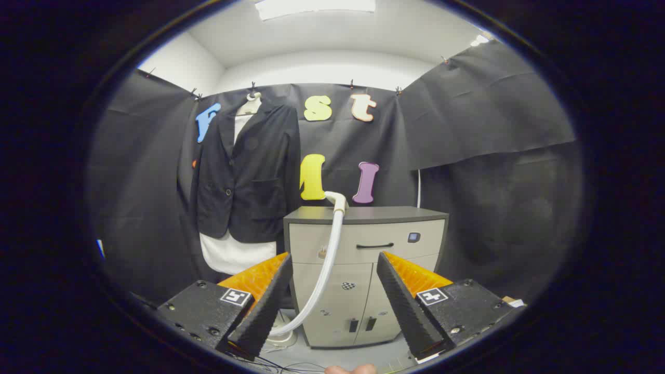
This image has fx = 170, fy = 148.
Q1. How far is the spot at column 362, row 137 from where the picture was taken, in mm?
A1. 1083 millimetres.

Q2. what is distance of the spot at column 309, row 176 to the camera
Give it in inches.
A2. 40.7 inches.

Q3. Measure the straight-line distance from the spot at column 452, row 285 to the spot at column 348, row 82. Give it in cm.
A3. 147.5 centimetres.

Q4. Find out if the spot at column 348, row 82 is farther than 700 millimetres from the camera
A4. Yes.

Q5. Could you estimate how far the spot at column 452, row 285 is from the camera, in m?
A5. 0.064 metres.

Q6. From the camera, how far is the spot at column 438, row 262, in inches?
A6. 18.5 inches.

